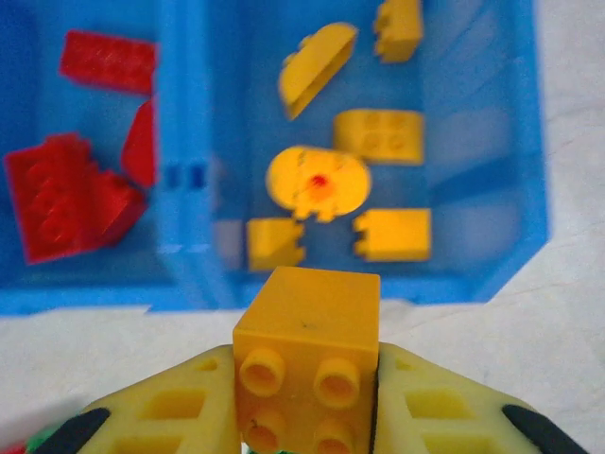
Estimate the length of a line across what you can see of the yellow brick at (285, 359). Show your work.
Actual size ≈ 3.0 cm
Edge pixels: (235, 358), (376, 363)
Size in the image = √((376 − 235)² + (363 − 358)²) = 141 px
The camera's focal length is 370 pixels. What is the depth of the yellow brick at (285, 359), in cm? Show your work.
Depth = focal length × actual size ÷ size in the image = 370 × 3.0 ÷ 141 = 7.9 cm
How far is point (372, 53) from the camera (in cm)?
26.8
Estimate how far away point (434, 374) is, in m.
0.075
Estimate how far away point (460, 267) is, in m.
0.214
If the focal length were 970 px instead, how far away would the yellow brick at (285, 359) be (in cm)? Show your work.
Depth = focal length × actual size ÷ size in the image = 970 × 3.0 ÷ 141 = 20.6 cm
